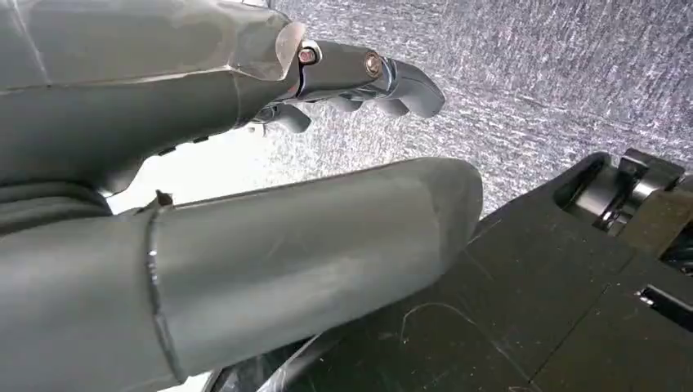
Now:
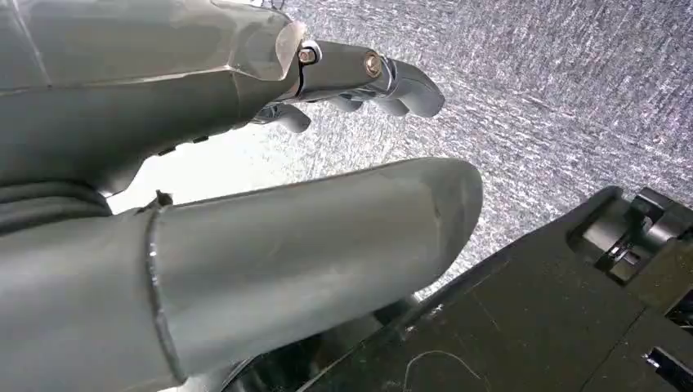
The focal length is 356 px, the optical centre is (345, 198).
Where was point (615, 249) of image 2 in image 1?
[609, 213]
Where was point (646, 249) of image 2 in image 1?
[636, 205]
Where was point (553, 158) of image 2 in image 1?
[551, 153]
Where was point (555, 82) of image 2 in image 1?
[544, 79]
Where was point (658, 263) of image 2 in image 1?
[644, 211]
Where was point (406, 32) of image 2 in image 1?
[396, 46]
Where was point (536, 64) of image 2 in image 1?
[524, 64]
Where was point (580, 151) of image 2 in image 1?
[577, 143]
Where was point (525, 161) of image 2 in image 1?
[524, 158]
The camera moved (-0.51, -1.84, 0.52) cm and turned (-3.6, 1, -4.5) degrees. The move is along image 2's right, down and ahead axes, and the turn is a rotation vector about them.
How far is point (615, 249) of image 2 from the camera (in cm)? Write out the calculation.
Match in image 1: (609, 213)
Lens distortion: small
Corrected for the turn = (609, 213) rotated by (3.6, -1, 4.5) degrees = (598, 211)
Disparity in y = 211 - 249 = -38 px
Pixels from centre = 211 - 198 = 13 px
Depth = (focal length * move down - pixels from centre * move ahead) / disparity = (356 * (-1.84) - 13 * 0.52) / (-38) = (-655.04 - 6.76) / (-38) = -661.8 / (-38) = 17.4 cm
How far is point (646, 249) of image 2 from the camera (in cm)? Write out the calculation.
Match in image 1: (636, 205)
Lens distortion: small
Corrected for the turn = (636, 205) rotated by (3.6, -1, 4.5) degrees = (625, 205)
Disparity in y = 205 - 249 = -44 px
Pixels from centre = 205 - 198 = 7 px
Depth = (focal length * move down - pixels from centre * move ahead) / disparity = (356 * (-1.84) - 7 * 0.52) / (-44) = (-655.04 - 3.64) / (-44) = -658.68 / (-44) = 15.0 cm
